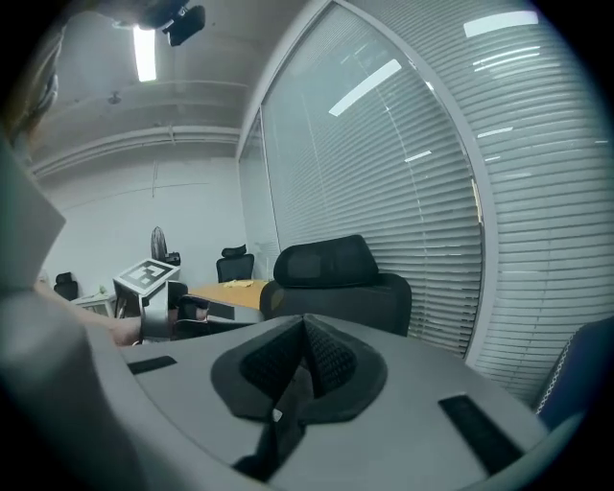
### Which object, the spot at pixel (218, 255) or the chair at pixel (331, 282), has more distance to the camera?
The spot at pixel (218, 255).

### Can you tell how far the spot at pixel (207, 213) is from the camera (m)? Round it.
1.8 m.

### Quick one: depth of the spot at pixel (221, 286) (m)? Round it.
1.1 m.

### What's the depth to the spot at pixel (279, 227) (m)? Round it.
1.0 m.

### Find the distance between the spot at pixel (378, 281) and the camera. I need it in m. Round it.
0.4 m.

